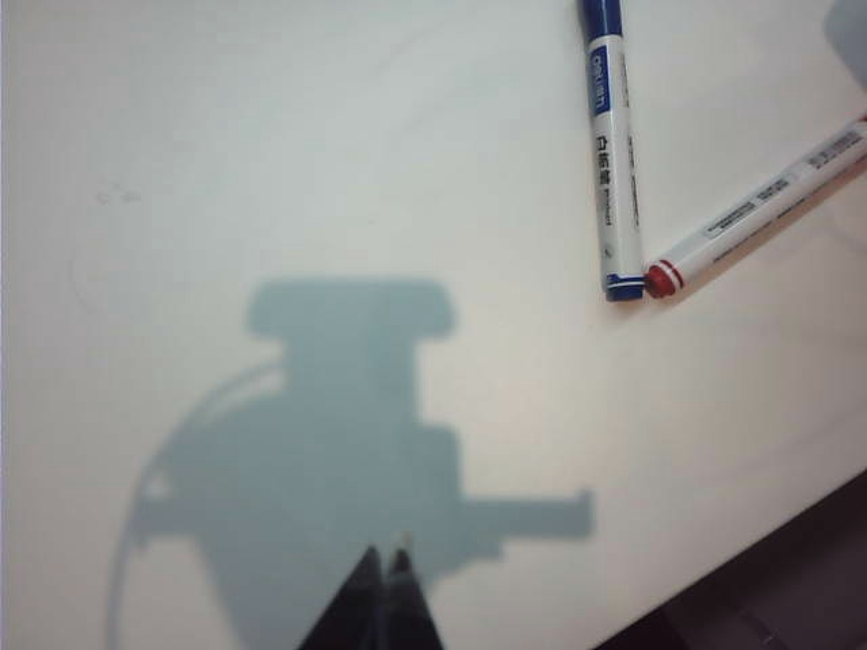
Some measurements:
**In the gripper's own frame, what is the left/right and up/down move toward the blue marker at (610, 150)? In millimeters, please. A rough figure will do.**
78 millimetres right, then 17 millimetres up

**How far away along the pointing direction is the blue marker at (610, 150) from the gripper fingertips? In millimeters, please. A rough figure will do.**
about 205 millimetres

